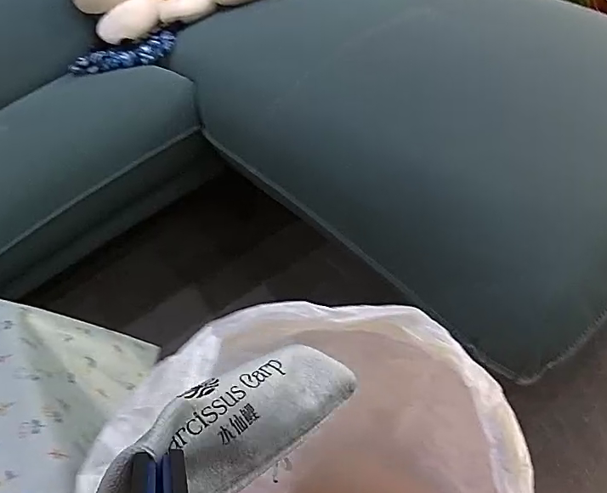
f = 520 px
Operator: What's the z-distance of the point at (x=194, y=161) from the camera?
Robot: roughly 99.3 centimeters
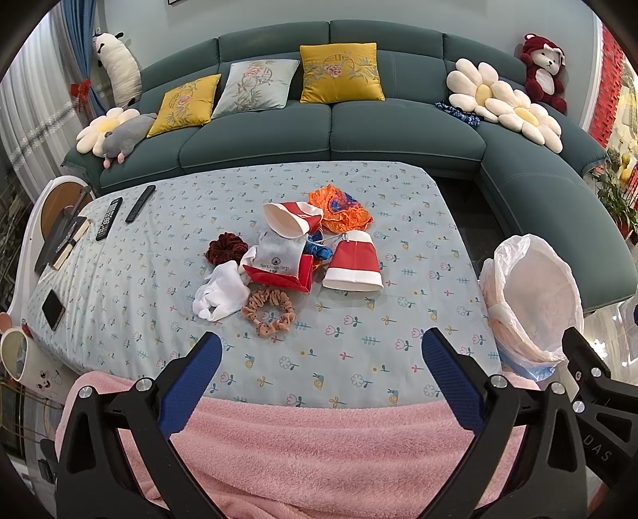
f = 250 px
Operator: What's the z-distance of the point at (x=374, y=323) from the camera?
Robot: roughly 32.9 centimeters
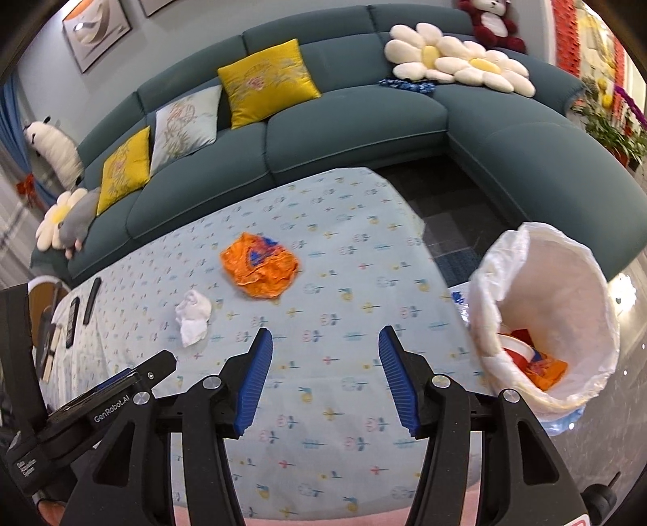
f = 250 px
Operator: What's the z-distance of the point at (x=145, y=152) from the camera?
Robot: roughly 99.0 centimeters
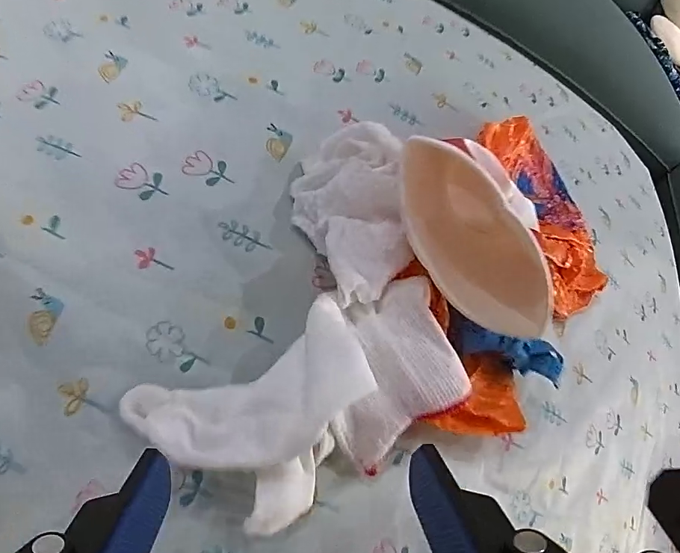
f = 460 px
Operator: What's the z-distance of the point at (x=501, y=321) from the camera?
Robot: roughly 17.4 centimeters
